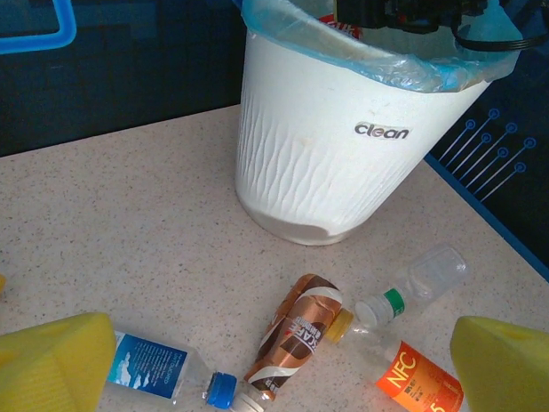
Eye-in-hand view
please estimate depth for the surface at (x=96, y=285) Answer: 15.6 inches
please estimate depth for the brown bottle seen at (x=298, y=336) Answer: 14.1 inches
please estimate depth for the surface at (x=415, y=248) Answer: 21.0 inches
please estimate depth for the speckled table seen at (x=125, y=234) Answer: 17.4 inches
